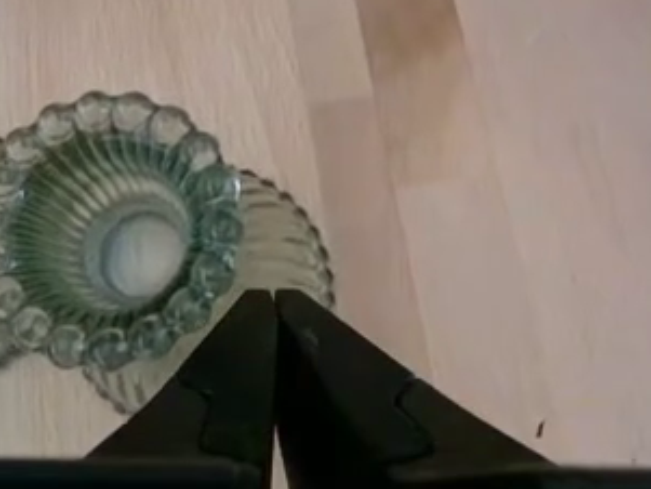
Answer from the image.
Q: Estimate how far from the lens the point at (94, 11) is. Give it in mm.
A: 196
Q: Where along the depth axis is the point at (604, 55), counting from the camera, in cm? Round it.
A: 35
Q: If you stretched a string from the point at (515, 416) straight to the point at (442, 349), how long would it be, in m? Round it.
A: 0.04
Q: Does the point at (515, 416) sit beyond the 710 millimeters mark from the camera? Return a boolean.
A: false
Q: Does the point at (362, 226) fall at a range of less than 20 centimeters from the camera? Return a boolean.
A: false
